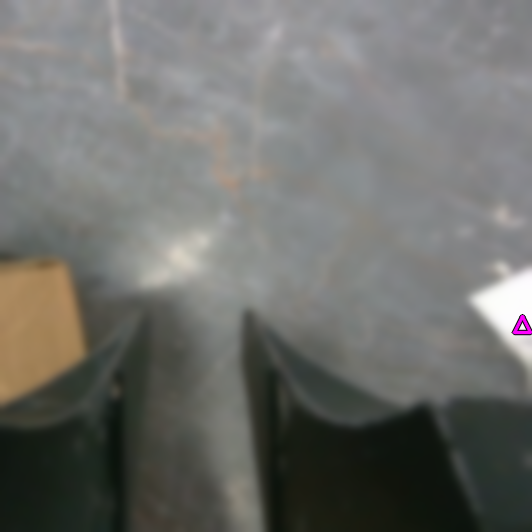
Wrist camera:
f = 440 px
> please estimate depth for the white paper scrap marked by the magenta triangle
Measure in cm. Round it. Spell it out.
Nineteen centimetres
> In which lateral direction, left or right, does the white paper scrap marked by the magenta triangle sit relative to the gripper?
Right
